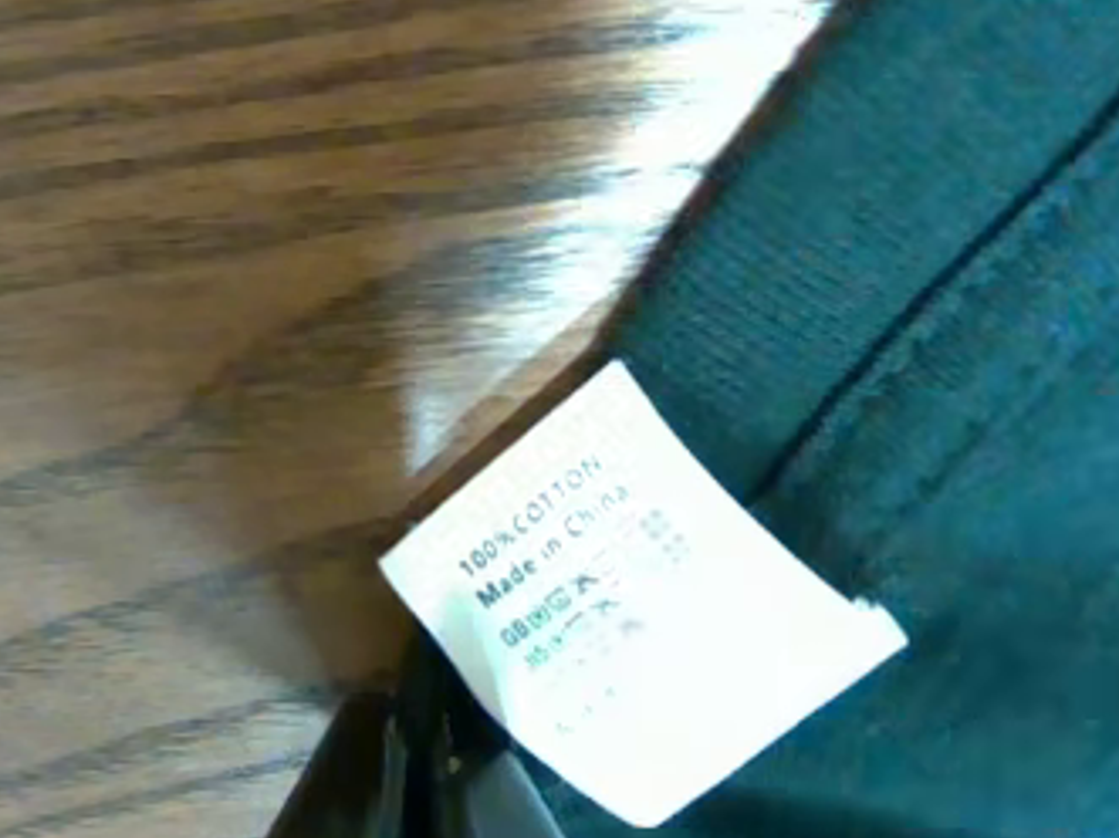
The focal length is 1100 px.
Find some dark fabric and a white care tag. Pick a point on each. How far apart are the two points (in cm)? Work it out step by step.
Dark fabric: at (1063, 336), depth ≈ 7.7 cm
White care tag: at (647, 640), depth ≈ 8.4 cm
Offset in the image plane ≈ 3.6 cm
Depth offset = 8.4 - 7.7 = 0.7 cm
Straight-line distance = √(offset in the image plane² + depth offset²) = √(3.6² + 0.7²) = 3.7 cm
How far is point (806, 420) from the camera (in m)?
0.08
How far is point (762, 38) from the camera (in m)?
0.07
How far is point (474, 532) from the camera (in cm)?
8.5
